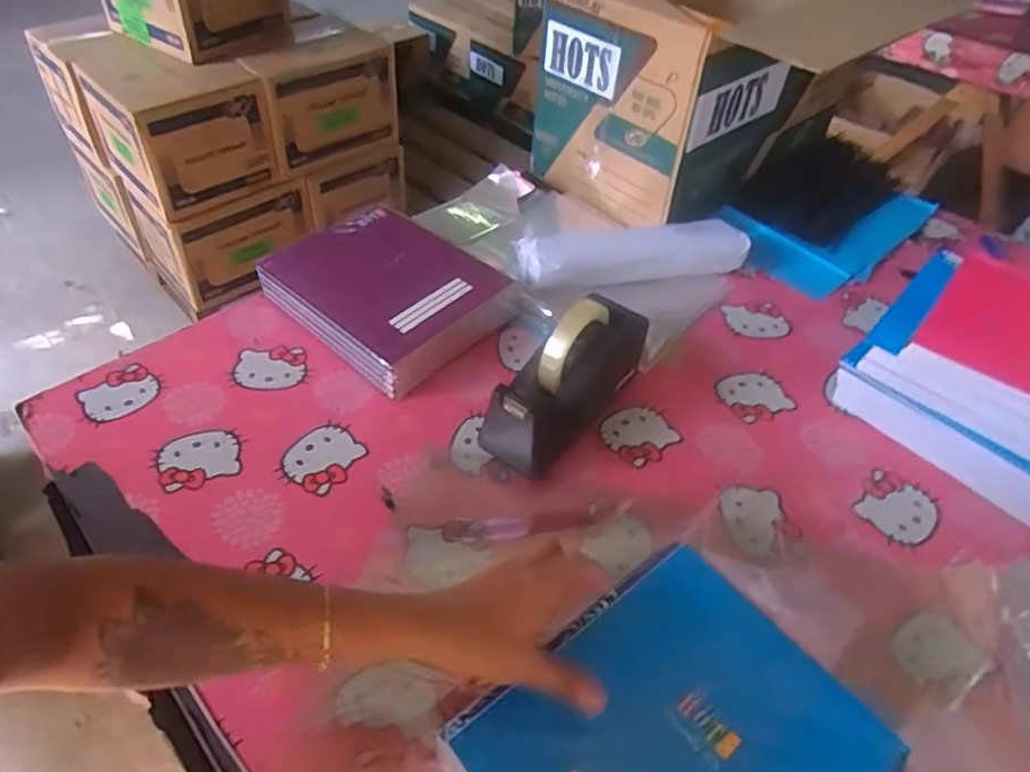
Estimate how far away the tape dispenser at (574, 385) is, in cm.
69.4
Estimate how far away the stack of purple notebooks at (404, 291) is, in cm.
83.9
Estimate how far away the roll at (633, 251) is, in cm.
89.6
